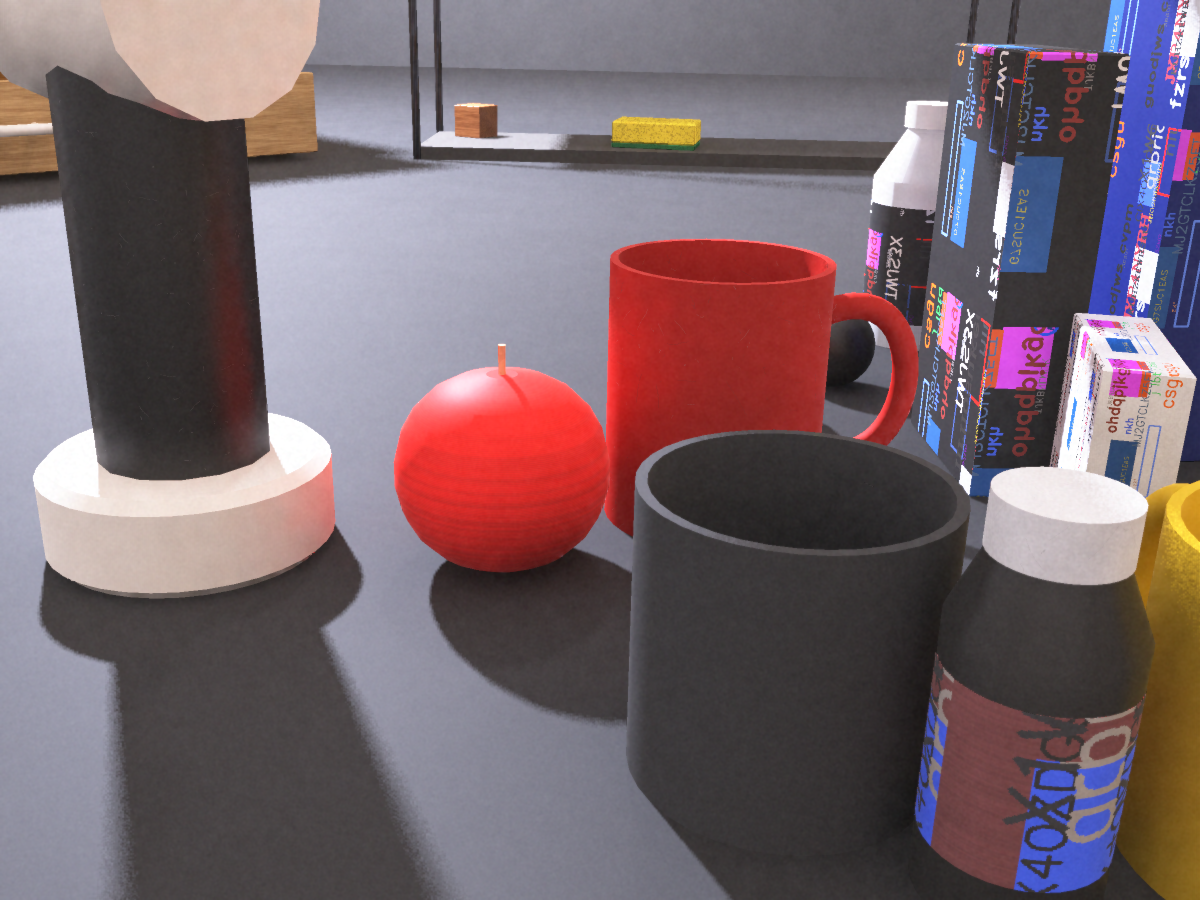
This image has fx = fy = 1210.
Operator: I need to know which of the mug at column 729, row 349 and point column 919, row 324 is farther from the camera.
Robot: Point column 919, row 324 is the more distant one.
Operator: I need to know which of the bottle at column 1035, row 695 and the box at column 1012, row 249 is farther from the camera.
Robot: The box is the more distant one.
Operator: I need to know which of point column 1082, row 395 and point column 1125, row 697 is farther from the camera.
Robot: Point column 1082, row 395 is the more distant one.
Operator: I need to know which of point column 552, row 482 and point column 991, row 775 is farther from the camera.
Robot: Point column 552, row 482 is the more distant one.
Operator: I need to know which of point column 1082, row 678 and point column 1013, row 66 is farther from the camera.
Robot: Point column 1013, row 66 is the more distant one.
Operator: What is the true 3D distance from the box at column 1012, row 249 to the mug at column 729, row 349?
Robot: About 0.129 m.
